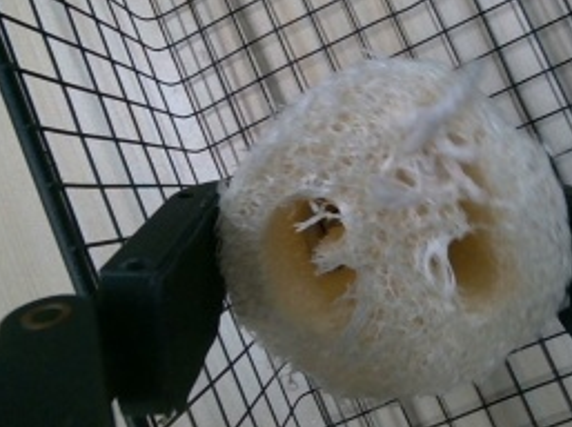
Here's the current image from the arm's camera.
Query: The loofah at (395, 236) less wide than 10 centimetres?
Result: Yes
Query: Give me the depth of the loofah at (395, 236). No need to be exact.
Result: Approximately 7 centimetres
